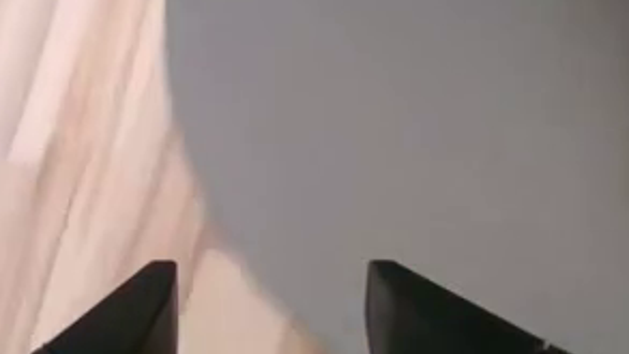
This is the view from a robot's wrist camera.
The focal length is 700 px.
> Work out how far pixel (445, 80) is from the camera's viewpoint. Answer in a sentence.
Along the camera's viewing axis, pixel (445, 80) is 259 mm out.
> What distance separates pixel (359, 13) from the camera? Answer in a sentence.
Along the camera's viewing axis, pixel (359, 13) is 276 mm out.
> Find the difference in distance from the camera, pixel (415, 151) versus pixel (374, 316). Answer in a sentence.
The distance from the camera to pixel (415, 151) exceeds that to pixel (374, 316) by 151 mm.
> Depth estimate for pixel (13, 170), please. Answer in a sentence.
Pixel (13, 170) sits 317 mm from the camera.
